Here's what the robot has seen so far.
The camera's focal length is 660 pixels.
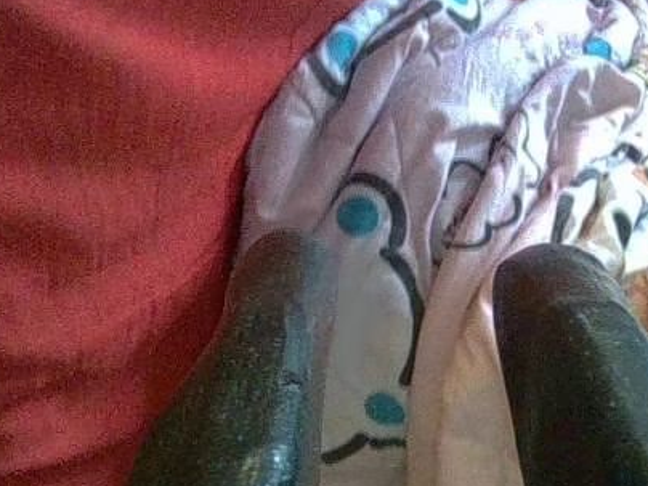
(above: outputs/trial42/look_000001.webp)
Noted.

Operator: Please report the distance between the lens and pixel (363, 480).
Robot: about 44.3 centimeters
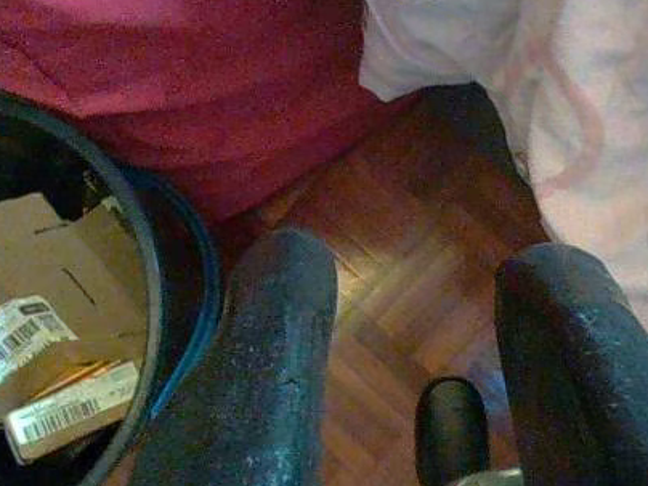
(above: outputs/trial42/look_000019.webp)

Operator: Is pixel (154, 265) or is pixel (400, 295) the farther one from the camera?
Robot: pixel (400, 295)
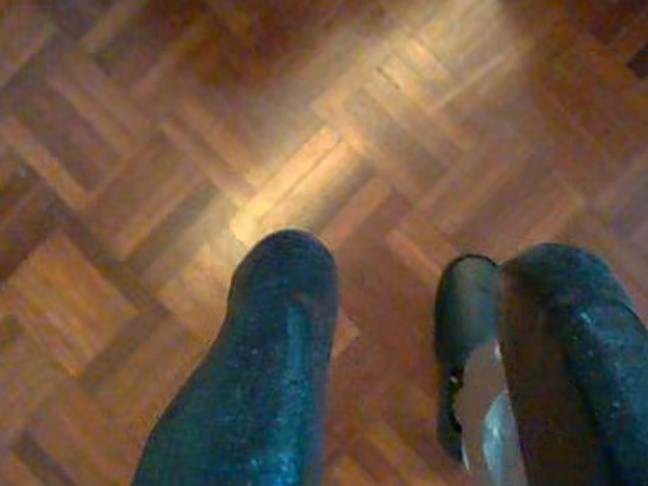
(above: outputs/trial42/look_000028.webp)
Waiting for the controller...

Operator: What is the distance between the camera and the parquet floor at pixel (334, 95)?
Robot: about 66.2 centimeters
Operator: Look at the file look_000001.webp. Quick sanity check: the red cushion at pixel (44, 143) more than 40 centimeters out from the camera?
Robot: no
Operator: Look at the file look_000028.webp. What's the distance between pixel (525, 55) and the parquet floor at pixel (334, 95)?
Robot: about 19.6 centimeters
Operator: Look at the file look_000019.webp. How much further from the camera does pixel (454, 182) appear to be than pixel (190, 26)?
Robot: about 28.3 centimeters
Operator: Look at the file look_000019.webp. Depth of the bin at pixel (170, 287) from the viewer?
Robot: about 43.3 centimeters
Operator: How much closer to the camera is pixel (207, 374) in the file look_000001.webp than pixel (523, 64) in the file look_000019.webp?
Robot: 25.9 centimeters
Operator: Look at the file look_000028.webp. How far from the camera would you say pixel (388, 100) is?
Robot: about 65.4 centimeters
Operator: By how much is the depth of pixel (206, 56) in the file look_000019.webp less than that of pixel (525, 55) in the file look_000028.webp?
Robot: 22.0 centimeters
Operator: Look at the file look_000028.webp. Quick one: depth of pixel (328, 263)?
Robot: about 9.8 centimeters
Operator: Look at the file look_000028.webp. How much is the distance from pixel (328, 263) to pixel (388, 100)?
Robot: about 57.9 centimeters
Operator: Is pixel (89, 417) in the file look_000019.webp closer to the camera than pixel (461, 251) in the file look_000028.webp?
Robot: yes
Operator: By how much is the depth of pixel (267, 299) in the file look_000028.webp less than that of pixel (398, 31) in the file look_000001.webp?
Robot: 34.1 centimeters
